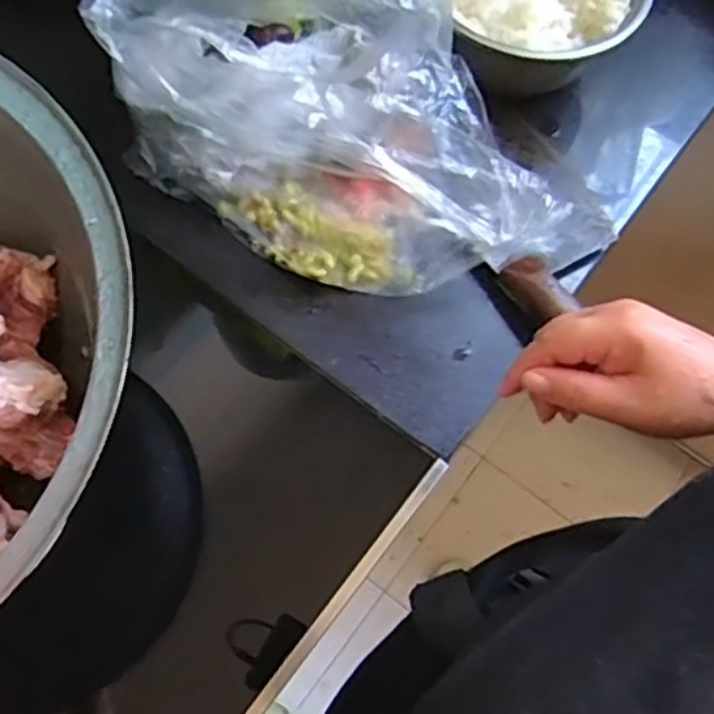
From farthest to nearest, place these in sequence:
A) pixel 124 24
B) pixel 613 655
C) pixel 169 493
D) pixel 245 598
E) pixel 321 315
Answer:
pixel 245 598, pixel 169 493, pixel 321 315, pixel 124 24, pixel 613 655

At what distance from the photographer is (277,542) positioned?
1043 mm

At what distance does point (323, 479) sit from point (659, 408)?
27.95 inches

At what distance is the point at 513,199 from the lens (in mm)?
495

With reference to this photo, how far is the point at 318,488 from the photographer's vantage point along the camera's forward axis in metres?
1.058

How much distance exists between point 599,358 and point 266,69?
0.302 m

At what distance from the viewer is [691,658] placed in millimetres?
222

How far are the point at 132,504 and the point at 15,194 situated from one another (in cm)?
31.4

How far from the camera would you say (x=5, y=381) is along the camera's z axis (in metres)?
0.371

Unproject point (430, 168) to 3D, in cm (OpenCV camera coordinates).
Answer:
(4.8, -12.6, 53.2)

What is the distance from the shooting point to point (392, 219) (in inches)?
21.98

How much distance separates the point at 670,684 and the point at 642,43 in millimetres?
716

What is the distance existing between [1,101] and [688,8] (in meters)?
0.638

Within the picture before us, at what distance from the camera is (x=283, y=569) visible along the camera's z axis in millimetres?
1039

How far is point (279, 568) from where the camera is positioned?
1.037m

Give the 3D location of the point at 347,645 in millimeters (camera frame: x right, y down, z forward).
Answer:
(-18, 474, 1224)

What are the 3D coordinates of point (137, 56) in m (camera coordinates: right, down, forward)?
(-0.147, -0.198, 0.511)

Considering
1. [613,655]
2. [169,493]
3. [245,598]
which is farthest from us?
[245,598]

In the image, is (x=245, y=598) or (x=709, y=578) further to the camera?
(x=245, y=598)

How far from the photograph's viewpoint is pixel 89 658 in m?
0.613

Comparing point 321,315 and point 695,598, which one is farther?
point 321,315

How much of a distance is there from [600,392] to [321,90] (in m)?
0.266

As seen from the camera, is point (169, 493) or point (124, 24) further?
point (169, 493)
